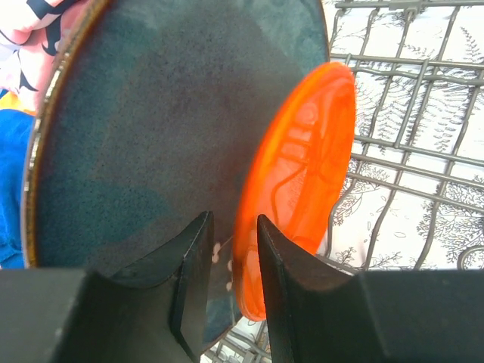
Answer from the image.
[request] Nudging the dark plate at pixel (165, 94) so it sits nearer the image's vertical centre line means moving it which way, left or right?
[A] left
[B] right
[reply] [B]
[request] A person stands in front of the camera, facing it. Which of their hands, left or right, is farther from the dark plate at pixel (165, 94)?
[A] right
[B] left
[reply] [B]
